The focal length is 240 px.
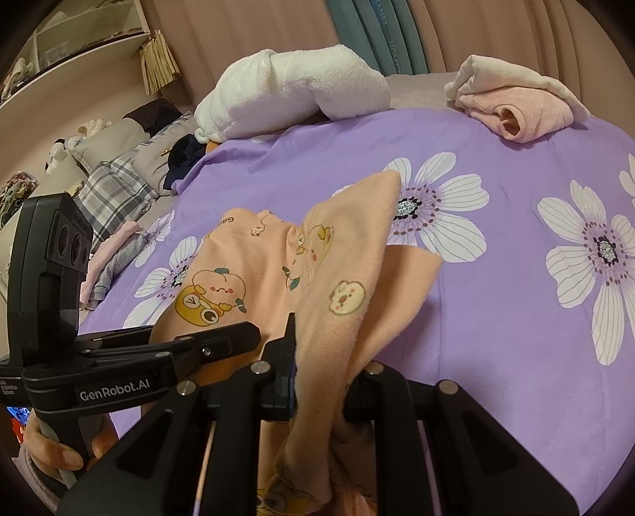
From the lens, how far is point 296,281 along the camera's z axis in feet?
0.53

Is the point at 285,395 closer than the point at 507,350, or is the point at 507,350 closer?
the point at 285,395

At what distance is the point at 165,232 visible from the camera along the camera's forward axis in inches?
18.98

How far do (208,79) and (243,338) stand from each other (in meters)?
1.59

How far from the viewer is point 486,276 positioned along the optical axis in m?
0.18

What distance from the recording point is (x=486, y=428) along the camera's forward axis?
0.04 m

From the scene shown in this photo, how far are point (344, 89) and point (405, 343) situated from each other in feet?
1.31

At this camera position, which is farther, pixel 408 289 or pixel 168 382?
pixel 408 289

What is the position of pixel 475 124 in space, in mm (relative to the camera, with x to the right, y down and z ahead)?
(274, -237, 312)

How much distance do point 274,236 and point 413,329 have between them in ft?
0.44

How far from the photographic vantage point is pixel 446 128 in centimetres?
33.6

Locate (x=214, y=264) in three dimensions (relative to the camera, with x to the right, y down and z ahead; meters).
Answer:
(-0.077, 0.003, 0.168)

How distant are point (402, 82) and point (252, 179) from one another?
2.288ft

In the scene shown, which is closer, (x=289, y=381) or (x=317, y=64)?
(x=289, y=381)

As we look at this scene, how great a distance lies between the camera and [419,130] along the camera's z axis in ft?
1.17

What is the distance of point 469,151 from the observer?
0.974 feet

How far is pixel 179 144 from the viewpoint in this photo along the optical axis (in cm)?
58.5

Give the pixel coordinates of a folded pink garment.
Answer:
(516,103)
